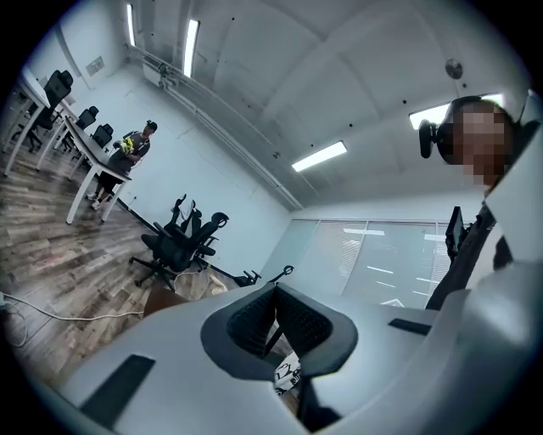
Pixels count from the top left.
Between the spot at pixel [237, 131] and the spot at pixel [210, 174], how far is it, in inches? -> around 58.1 inches
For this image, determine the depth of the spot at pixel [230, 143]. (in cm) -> around 281.4 centimetres
